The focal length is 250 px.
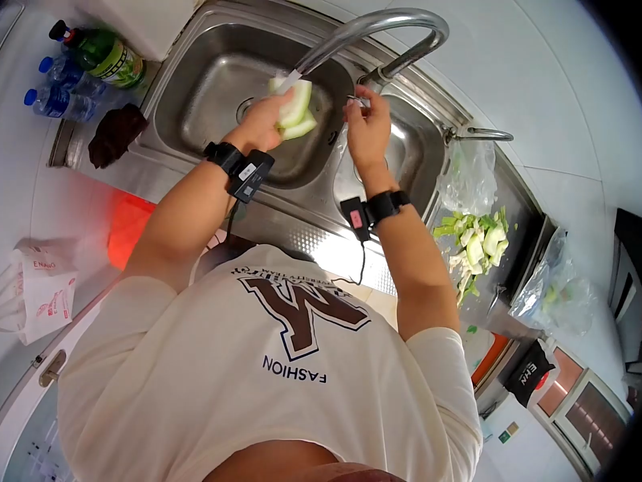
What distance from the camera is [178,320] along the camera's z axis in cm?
18.8

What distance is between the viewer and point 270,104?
328 millimetres

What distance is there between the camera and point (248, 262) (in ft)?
1.383

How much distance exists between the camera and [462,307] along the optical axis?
0.705m

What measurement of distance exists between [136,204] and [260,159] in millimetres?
656

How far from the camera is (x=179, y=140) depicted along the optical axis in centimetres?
53.4

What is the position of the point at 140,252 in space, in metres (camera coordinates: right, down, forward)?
(-0.221, 0.012, 0.243)

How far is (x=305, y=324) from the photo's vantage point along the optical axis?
0.242 m

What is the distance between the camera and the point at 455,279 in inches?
26.41

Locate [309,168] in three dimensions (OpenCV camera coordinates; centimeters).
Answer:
(-2.8, -19.4, 64.3)

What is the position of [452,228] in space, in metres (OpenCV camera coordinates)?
(0.371, -0.038, 0.623)

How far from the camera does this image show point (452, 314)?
0.943 ft

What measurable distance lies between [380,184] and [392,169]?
393 millimetres

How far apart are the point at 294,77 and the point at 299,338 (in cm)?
33.3

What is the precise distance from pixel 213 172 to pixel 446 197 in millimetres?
530

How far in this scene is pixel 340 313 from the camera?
0.275 metres

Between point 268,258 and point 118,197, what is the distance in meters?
0.637
